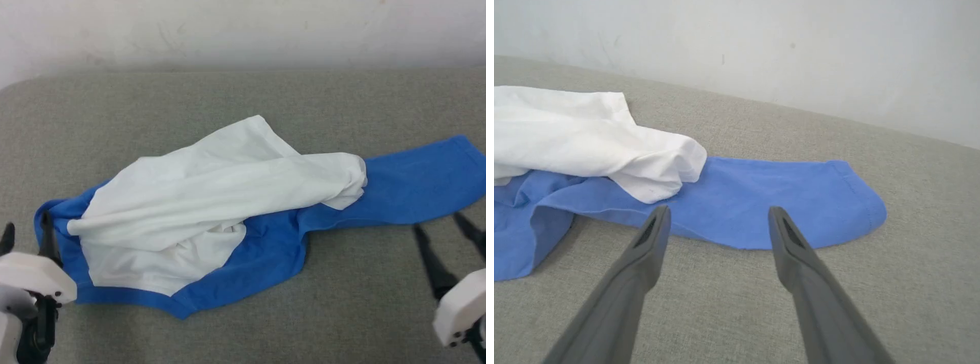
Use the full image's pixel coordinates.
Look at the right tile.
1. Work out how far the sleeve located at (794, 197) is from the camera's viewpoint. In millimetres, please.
256
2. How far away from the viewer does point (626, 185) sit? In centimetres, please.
21.1
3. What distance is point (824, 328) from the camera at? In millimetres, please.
63
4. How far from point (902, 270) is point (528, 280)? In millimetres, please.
306
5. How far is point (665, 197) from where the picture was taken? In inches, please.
9.0
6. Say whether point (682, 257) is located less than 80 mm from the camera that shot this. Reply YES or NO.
NO
